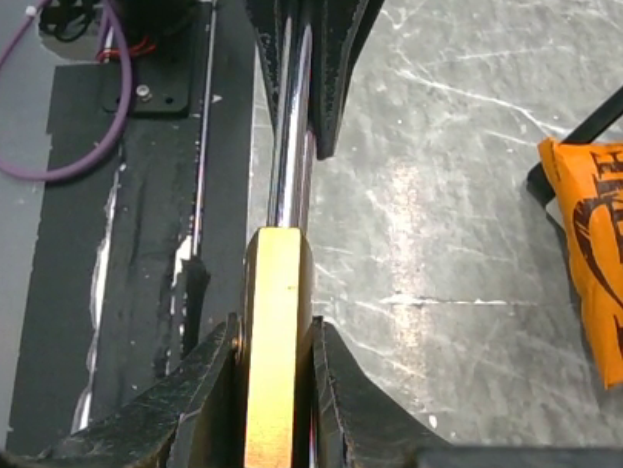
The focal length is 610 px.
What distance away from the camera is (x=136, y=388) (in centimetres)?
41.2

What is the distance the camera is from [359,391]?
98 mm

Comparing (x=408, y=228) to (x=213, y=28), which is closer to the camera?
(x=408, y=228)

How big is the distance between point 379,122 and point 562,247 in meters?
0.170

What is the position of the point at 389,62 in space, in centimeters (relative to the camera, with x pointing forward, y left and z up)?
(51.4, -6.5, 14.3)

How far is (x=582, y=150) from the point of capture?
0.418 meters

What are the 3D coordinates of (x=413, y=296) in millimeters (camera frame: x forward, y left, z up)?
(439, -73, -45)

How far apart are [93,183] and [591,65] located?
418 millimetres

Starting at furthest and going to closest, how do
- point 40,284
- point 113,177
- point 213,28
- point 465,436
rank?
1. point 213,28
2. point 113,177
3. point 40,284
4. point 465,436

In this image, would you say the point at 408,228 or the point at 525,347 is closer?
the point at 525,347

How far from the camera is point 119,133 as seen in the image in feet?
1.553

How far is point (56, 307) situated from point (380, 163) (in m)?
0.266

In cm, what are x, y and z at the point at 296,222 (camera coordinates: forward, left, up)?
(12.8, 0.3, 0.2)

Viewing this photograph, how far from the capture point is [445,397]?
0.413 meters

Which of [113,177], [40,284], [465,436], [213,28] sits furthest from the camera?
[213,28]

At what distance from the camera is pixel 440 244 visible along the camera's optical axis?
0.454 meters

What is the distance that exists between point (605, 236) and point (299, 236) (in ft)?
1.098

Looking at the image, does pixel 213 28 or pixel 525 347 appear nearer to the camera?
pixel 525 347

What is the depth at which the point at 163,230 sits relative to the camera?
1.493 ft

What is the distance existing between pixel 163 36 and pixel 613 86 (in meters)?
0.374

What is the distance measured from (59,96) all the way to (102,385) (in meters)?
0.241

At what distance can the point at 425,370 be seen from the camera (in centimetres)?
41.9

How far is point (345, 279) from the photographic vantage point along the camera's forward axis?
44.4 cm
